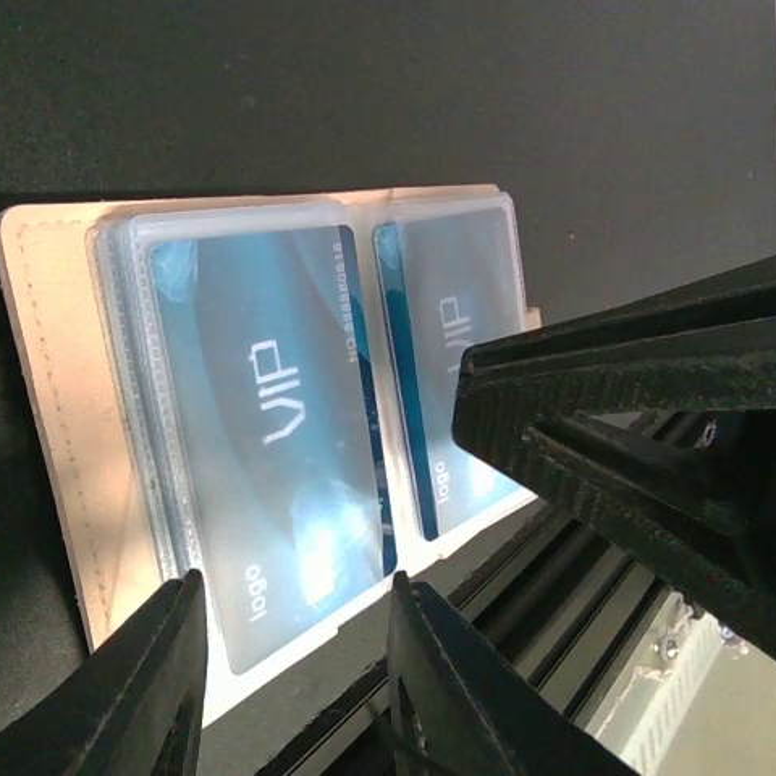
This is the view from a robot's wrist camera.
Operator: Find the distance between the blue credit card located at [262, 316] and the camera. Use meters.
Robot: Estimated at 0.131 meters.
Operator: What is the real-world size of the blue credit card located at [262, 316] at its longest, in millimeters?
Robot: I'd put the blue credit card located at [262, 316] at 88 millimeters.
